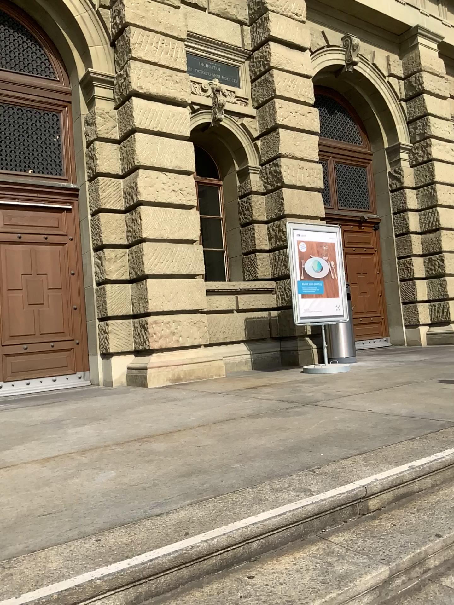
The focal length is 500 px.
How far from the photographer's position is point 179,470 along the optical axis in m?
2.49

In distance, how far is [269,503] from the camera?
1962mm

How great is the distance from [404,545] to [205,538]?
746 millimetres

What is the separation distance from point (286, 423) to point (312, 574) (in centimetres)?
175

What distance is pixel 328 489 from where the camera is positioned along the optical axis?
2.08m

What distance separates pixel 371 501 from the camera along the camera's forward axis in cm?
219

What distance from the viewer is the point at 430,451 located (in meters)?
2.44

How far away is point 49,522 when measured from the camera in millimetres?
1933

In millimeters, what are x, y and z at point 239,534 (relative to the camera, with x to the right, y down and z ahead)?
(44, 823, 1741)

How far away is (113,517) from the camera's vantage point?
6.35 ft

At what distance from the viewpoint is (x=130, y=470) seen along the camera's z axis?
2.55 meters

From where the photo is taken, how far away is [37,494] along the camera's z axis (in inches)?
90.5

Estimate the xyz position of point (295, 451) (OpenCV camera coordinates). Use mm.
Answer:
(372, 832, 2697)

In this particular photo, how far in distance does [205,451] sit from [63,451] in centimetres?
96

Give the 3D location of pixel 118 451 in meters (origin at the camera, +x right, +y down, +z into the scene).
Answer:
(-0.64, 0.92, 2.99)
